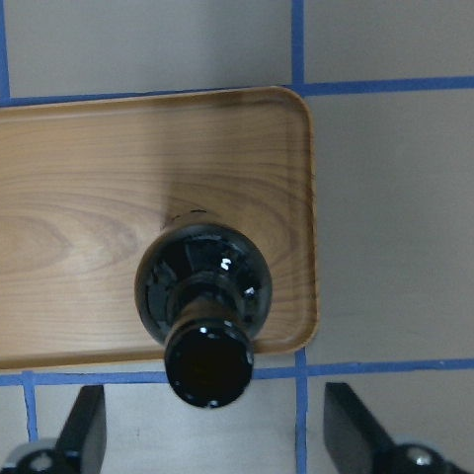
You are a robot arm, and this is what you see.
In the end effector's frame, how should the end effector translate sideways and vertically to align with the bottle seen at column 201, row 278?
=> 0.1 in to the left and 1.4 in up.
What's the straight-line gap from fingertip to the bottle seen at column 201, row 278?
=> 2.3 in.
